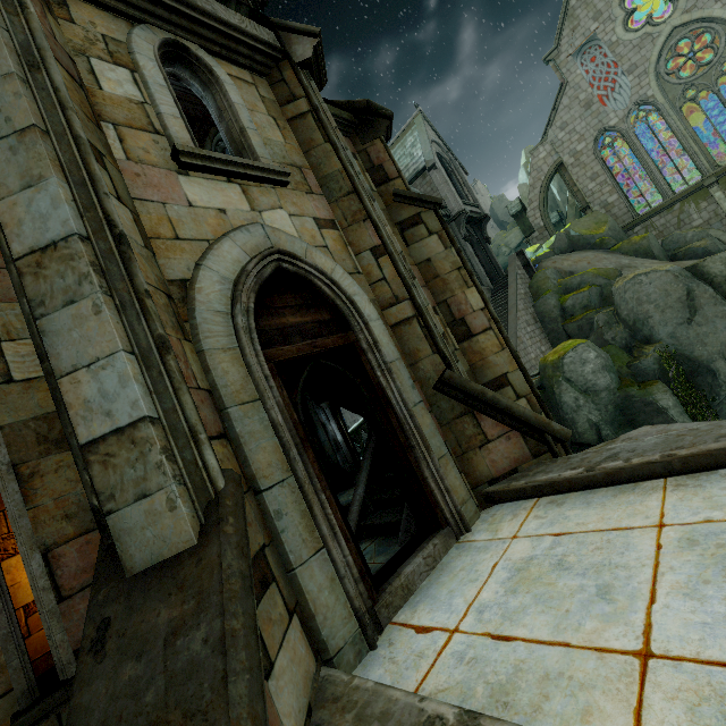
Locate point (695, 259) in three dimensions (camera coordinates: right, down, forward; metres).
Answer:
(19.53, -6.09, 21.30)

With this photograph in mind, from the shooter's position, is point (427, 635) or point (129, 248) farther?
point (427, 635)

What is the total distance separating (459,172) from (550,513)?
99.8 ft

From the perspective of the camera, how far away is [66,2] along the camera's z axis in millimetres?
3879

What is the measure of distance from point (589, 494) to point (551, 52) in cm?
3604

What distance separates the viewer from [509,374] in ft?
22.7

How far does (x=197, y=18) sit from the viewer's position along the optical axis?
4.82 meters

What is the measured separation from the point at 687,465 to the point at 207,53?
7.47 meters

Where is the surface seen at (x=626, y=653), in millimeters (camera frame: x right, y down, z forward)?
(1455, 1605, 2002)

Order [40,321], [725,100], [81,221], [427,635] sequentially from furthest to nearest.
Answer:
[725,100]
[427,635]
[81,221]
[40,321]

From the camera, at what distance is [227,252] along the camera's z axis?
3.82 meters

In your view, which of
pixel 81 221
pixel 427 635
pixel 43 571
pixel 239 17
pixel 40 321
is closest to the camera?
pixel 40 321

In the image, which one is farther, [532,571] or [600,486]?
[600,486]

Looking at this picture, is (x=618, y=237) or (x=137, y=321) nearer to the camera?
(x=137, y=321)

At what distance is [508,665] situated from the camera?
229cm

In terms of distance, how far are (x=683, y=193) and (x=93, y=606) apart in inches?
1339

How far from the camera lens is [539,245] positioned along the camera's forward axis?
95.7 feet

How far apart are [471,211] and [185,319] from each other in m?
27.9

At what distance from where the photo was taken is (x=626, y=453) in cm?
388

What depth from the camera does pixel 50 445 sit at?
148 inches

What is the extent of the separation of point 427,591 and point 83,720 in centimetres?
271

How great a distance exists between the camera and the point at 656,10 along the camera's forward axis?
27.6 metres

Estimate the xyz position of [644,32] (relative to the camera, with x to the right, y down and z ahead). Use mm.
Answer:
(18601, -21820, 23953)
